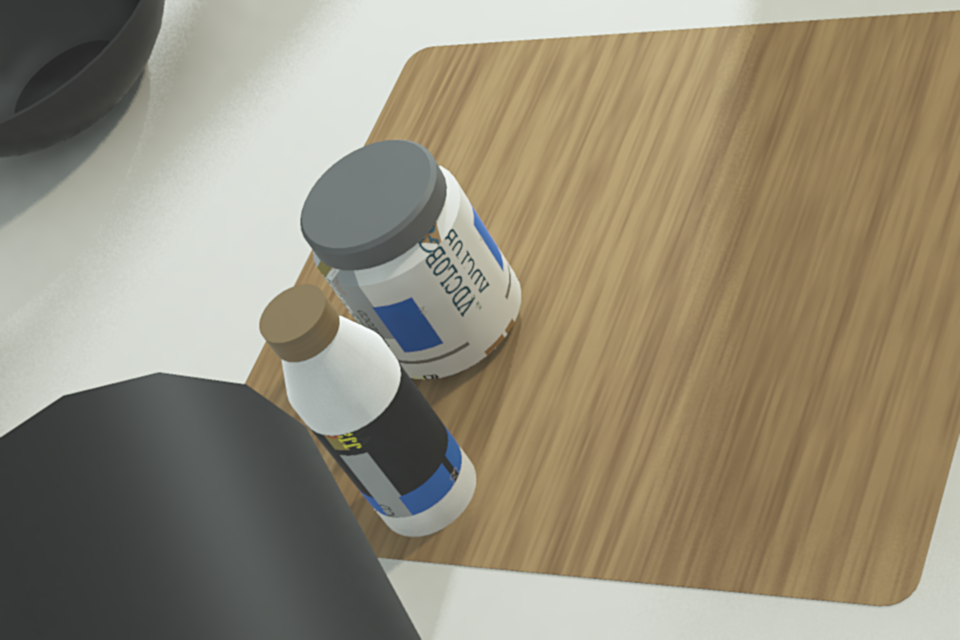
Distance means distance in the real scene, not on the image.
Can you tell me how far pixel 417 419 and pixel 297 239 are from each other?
0.758 ft

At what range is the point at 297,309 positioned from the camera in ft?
2.636

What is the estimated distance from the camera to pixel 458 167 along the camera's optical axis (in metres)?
1.024

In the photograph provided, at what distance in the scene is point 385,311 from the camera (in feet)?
2.925

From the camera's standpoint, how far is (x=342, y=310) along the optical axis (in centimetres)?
99.2

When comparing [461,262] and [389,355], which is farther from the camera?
[461,262]

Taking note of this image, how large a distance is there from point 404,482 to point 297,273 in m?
0.210

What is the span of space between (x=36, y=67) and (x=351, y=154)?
16.42 inches

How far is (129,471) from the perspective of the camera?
0.446 metres

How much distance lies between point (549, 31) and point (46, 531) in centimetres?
67.0

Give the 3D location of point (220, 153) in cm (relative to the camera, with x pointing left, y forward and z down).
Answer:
(14.5, 112.1, -9.3)

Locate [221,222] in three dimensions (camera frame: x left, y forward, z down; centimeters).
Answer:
(13.9, 108.0, -5.2)

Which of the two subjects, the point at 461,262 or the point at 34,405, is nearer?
the point at 461,262

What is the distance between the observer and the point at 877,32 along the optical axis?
3.137 ft

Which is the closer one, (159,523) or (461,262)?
(159,523)

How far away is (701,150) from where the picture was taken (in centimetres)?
95.6

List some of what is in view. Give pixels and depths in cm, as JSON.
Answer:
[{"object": "bottle", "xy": [368, 413], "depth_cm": 81.8}]

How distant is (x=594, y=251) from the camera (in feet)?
3.092
